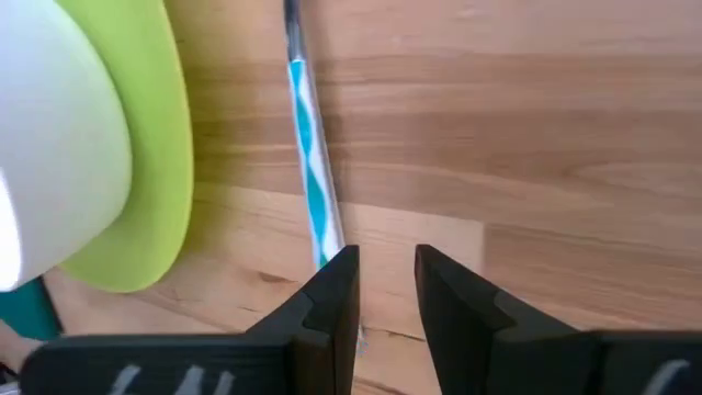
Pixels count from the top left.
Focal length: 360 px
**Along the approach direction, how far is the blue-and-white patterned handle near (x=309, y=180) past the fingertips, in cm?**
Looks like 3.2 cm.

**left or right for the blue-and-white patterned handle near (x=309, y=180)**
Looks like left.

